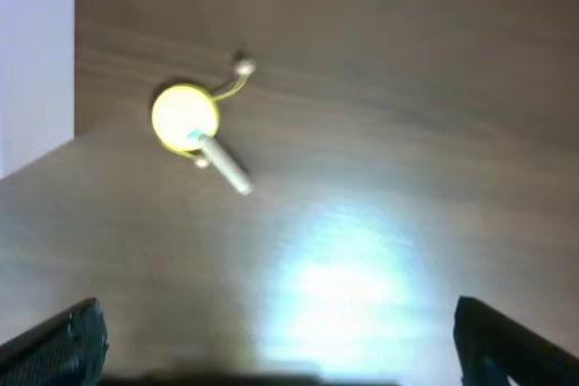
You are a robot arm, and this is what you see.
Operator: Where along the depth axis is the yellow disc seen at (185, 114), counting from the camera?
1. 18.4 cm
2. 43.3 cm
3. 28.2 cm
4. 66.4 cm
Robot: 3.
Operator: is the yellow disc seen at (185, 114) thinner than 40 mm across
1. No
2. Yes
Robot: 1.
